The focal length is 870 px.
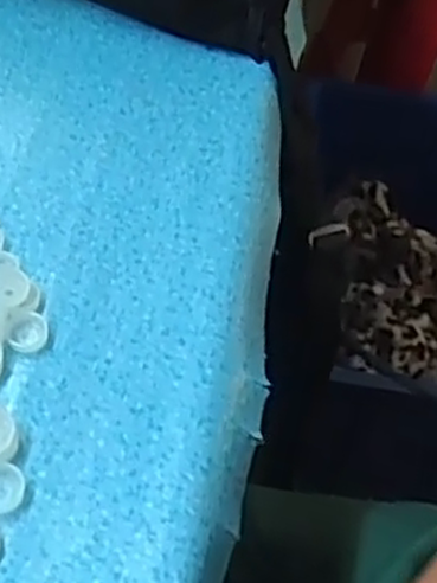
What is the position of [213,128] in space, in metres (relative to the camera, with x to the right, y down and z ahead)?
(-0.002, -0.082, 0.435)

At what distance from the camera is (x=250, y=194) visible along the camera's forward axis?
0.413 m

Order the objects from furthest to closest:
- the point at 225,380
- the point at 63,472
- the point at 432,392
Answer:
the point at 432,392 > the point at 225,380 > the point at 63,472

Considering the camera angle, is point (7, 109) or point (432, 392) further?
point (432, 392)

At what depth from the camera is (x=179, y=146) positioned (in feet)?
1.395

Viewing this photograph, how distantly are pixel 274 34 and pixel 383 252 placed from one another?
71.7cm

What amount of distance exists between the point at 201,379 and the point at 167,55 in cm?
21.0

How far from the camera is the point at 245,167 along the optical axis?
42.0 centimetres

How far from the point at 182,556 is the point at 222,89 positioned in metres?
0.250

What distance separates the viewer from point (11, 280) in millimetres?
354

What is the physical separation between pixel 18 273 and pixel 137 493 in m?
0.102

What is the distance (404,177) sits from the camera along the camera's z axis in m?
1.326

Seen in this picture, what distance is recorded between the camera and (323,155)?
1.278 meters

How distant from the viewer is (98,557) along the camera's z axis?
0.973 feet

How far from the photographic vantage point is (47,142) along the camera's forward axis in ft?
1.370

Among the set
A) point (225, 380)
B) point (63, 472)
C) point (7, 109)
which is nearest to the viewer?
point (63, 472)

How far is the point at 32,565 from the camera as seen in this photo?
0.292 metres

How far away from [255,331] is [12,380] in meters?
0.104

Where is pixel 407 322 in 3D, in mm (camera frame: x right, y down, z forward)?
(233, 35, 1134)

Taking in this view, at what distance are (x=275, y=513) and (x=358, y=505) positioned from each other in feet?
0.162

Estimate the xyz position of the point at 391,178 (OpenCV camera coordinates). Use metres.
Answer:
(0.256, -0.171, 1.326)
